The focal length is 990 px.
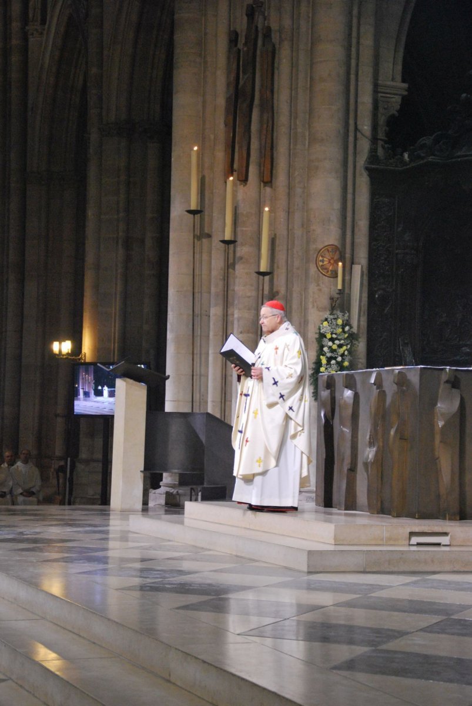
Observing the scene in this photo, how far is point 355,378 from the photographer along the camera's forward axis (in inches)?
318

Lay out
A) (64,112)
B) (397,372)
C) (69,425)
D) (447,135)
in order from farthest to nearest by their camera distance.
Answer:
(64,112)
(69,425)
(447,135)
(397,372)

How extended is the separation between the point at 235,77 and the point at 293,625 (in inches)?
393

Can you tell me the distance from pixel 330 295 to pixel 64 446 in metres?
10.5

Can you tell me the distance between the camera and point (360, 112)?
44.0ft

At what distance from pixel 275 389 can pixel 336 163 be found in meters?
6.12

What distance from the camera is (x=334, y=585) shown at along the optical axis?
226 inches

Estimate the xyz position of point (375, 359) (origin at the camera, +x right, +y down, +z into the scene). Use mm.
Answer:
(1872, 91, 13344)

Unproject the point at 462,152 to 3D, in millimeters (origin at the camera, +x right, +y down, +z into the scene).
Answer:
(2974, -2631, 13055)

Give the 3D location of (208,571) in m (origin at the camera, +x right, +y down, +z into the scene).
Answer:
(-0.17, 1.37, 6.25)

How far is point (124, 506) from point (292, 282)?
12.5 ft

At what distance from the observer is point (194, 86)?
13695 millimetres

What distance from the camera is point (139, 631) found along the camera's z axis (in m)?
4.25

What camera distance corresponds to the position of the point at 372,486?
7.66 meters

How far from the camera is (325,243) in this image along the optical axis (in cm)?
1283

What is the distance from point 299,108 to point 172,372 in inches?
153

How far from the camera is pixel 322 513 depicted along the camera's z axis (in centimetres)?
759

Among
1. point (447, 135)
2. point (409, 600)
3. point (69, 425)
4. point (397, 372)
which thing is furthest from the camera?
point (69, 425)

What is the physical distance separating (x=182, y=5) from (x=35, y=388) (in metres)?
11.5

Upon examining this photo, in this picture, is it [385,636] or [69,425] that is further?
[69,425]

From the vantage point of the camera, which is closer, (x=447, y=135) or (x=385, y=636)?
(x=385, y=636)

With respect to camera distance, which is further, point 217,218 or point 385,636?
point 217,218

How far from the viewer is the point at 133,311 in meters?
19.5
